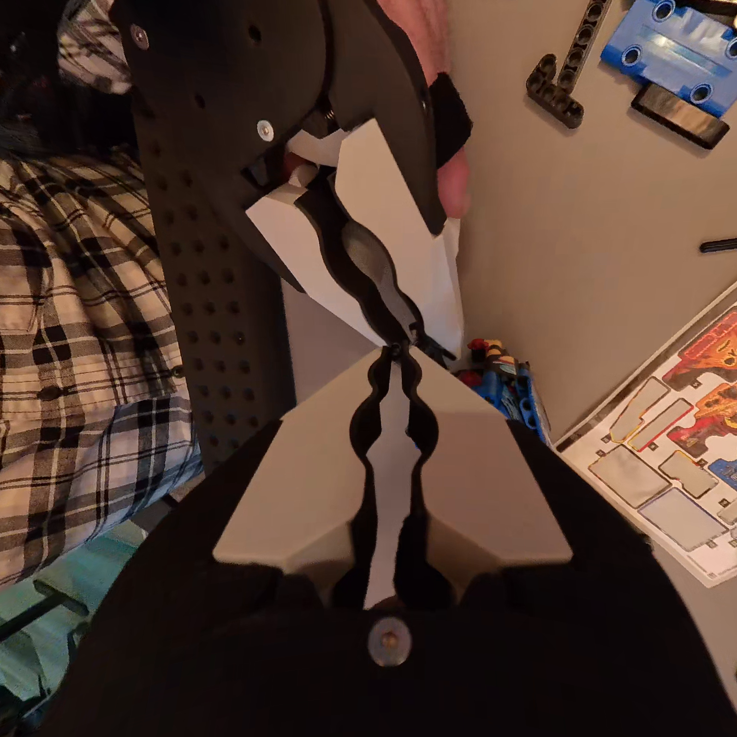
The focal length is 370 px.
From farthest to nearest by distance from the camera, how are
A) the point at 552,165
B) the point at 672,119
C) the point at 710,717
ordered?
1. the point at 552,165
2. the point at 672,119
3. the point at 710,717

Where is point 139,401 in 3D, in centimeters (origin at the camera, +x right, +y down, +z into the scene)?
(-17.5, 2.7, 30.0)

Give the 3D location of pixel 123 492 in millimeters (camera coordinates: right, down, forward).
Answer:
(-200, 105, 319)

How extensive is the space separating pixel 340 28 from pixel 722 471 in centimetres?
24.0

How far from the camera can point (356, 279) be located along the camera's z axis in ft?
0.544

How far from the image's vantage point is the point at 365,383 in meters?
0.109

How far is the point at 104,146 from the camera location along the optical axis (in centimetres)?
44.7

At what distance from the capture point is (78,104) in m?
0.454

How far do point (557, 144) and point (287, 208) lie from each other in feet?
0.444

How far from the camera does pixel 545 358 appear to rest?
199 mm

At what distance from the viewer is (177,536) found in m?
0.068

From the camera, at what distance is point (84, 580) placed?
2.384 meters

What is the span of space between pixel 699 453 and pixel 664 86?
16.7cm

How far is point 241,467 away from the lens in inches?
3.22

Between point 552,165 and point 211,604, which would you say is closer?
point 211,604

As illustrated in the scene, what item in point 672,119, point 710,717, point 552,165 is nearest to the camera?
point 710,717

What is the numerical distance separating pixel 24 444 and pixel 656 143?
15.51 inches

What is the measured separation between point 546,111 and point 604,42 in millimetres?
32

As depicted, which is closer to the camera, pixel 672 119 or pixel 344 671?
pixel 344 671

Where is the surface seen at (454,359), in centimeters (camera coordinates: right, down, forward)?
(4.2, -0.4, 17.6)

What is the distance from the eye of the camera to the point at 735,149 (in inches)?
5.85

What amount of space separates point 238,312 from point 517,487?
0.241 m

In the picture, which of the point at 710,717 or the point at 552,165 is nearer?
the point at 710,717
